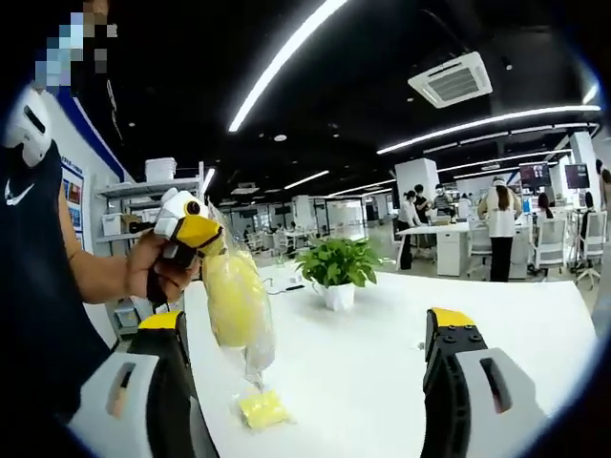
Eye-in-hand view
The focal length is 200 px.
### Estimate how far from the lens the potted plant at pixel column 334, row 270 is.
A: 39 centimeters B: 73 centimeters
B

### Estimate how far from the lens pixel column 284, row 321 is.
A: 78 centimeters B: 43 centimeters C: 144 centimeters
A

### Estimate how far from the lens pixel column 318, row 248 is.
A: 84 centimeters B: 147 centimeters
A

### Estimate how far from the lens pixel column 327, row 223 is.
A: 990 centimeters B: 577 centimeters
B

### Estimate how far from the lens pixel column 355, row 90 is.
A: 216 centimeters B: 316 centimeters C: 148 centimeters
A

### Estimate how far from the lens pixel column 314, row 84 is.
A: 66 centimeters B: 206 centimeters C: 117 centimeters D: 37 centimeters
B

